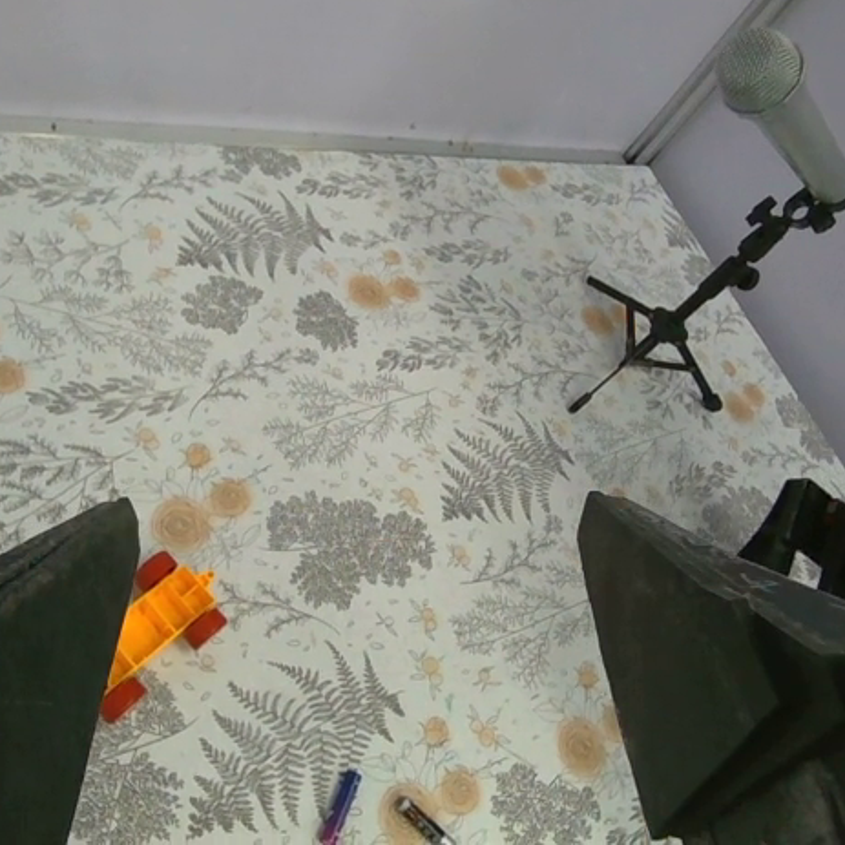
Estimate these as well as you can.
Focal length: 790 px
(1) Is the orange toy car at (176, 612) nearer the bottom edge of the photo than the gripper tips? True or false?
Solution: True.
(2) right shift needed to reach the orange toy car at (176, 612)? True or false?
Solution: False.
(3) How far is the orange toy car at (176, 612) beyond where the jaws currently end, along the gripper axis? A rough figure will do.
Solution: 5 in.
